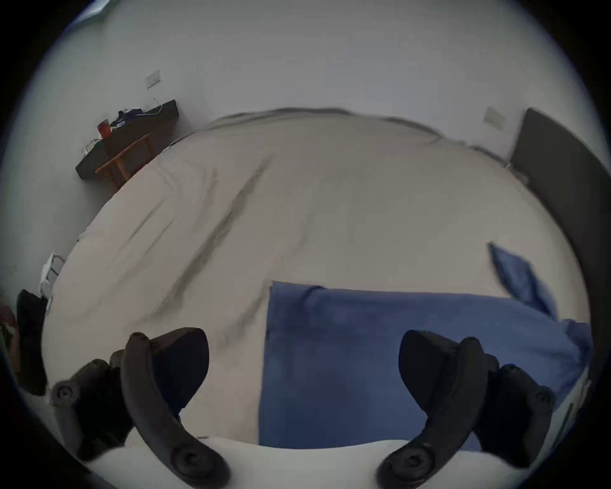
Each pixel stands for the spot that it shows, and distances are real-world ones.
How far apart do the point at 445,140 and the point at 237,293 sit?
0.961 m

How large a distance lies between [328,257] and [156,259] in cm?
24.9

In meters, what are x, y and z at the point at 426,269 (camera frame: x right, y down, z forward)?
(0.141, 0.029, 0.180)

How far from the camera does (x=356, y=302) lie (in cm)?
16.5

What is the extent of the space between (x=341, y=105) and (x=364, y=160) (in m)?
0.639

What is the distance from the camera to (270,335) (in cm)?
14.8

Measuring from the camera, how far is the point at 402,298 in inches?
6.39

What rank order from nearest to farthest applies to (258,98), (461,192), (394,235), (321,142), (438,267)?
(438,267), (394,235), (461,192), (321,142), (258,98)

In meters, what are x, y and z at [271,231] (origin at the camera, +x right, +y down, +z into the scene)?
(-0.043, -0.017, 0.229)

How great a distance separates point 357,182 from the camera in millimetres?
296

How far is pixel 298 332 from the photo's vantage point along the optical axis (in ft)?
0.491

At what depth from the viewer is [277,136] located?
0.488 meters

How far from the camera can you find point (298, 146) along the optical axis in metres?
0.418

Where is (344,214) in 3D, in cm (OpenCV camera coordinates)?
(5.4, -4.2, 24.4)

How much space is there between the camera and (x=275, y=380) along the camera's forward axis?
0.402 feet

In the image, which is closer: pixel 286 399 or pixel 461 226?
pixel 286 399

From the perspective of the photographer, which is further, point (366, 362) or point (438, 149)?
point (438, 149)

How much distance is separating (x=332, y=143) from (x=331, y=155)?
0.091 m

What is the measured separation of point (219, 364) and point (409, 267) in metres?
0.221

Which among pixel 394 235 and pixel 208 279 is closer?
pixel 208 279

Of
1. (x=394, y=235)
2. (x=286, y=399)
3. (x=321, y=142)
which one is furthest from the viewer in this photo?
(x=321, y=142)

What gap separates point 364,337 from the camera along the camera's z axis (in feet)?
0.458
